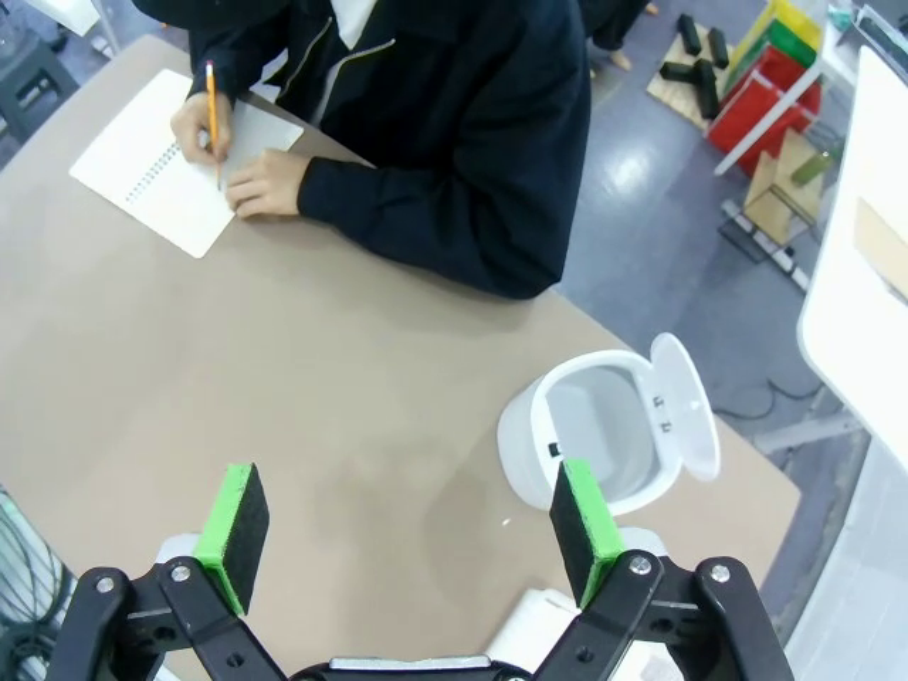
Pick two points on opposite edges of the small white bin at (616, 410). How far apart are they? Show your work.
Real span ≈ 13.4 cm
Opposite edges: (579, 356), (631, 510)
Span in the image = √((631 − 579)² + (510 − 356)²) = 163 px
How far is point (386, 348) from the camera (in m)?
0.53
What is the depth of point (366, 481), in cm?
49.7
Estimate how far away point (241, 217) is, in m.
0.52
